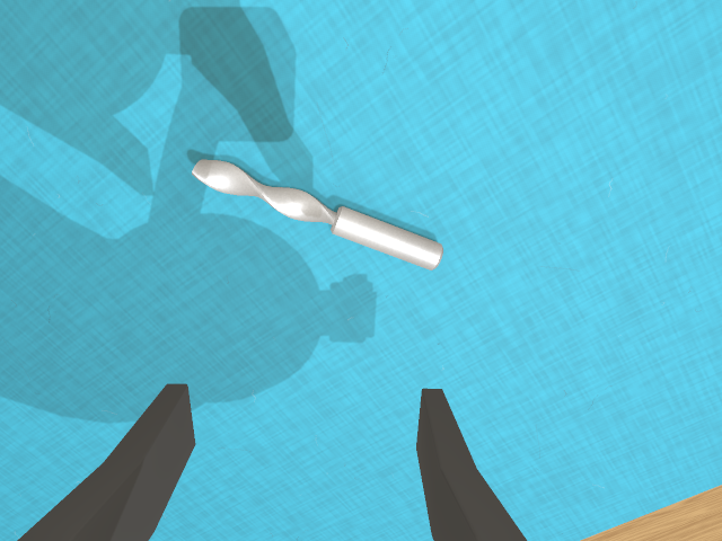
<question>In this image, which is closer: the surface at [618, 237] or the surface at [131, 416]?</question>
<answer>surface at [618, 237]</answer>
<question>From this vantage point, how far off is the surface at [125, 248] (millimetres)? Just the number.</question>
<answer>185</answer>
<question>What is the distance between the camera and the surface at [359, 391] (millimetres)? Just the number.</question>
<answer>213</answer>
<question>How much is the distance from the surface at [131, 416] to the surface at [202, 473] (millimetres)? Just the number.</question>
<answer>50</answer>
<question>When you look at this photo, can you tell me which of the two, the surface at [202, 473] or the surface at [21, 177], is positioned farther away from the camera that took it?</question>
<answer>surface at [202, 473]</answer>
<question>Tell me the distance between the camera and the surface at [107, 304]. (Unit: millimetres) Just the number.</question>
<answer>196</answer>
